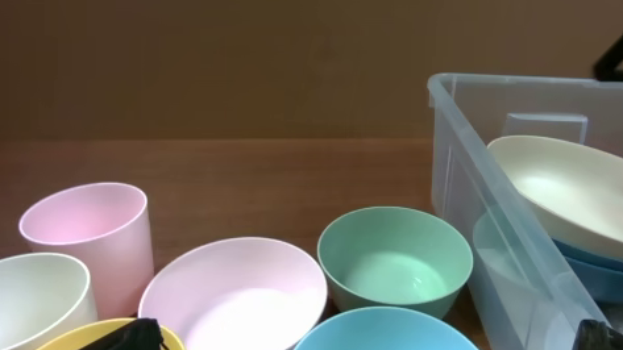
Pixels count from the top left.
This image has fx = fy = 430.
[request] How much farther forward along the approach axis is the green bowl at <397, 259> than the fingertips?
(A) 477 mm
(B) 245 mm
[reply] (B)
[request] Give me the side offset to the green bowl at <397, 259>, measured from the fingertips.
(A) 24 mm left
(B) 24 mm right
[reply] (B)
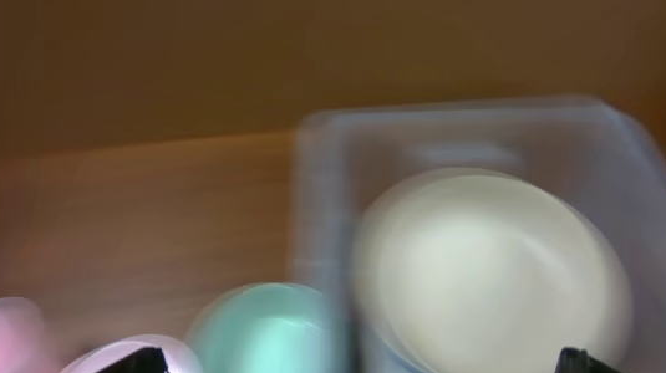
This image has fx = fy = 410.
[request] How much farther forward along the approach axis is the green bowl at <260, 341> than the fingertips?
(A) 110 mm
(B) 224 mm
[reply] (B)
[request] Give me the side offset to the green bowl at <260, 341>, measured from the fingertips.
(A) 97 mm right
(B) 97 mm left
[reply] (B)
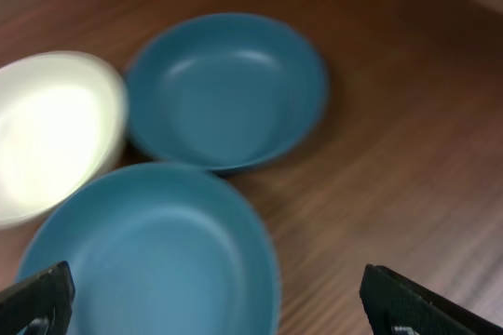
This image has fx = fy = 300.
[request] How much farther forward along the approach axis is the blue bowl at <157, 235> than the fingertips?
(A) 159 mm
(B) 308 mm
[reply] (A)
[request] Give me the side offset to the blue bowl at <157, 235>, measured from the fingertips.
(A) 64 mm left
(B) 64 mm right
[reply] (A)
